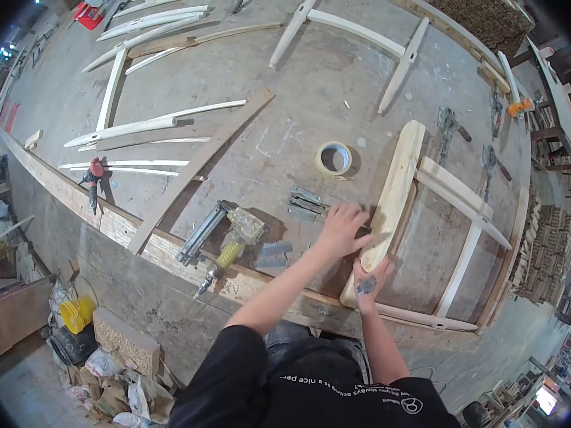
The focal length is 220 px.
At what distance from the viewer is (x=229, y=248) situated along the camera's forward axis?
0.557 metres

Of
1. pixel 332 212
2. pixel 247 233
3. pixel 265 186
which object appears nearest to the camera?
pixel 332 212

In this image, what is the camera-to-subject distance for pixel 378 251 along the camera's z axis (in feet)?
1.859

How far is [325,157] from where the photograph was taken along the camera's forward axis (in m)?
0.604

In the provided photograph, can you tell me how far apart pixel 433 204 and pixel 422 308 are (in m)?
0.387

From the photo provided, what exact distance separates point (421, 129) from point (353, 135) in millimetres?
222

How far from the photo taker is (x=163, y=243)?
0.566 meters

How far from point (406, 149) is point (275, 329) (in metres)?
0.669

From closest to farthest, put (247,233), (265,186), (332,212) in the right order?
(332,212) < (247,233) < (265,186)

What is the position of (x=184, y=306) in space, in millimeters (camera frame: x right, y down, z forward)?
(-788, 707, 1453)

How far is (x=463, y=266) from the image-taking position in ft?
2.009

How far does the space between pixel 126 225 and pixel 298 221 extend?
1.805ft

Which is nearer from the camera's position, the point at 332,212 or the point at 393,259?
the point at 332,212

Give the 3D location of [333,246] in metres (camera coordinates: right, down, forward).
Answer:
(0.099, 0.067, 0.442)

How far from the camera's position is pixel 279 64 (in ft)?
1.918

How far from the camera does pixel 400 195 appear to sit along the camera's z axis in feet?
1.817

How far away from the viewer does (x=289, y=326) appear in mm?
597

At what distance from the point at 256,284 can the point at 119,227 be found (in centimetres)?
48.8

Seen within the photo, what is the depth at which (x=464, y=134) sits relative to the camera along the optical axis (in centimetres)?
47.2

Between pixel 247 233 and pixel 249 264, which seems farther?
pixel 249 264

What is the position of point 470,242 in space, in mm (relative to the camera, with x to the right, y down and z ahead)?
(709, 97, 609)

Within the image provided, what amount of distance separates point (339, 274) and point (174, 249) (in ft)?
1.627
